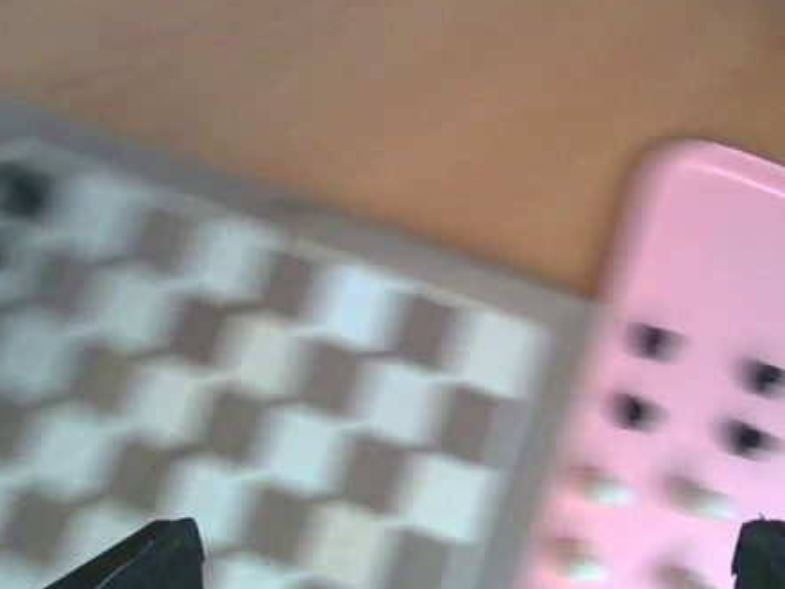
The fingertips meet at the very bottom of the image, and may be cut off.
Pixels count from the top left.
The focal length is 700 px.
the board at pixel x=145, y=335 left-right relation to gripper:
Left.
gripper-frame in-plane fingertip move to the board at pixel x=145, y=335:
Left: 13 cm and down: 6 cm.
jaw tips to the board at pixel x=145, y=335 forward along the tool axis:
18 cm.
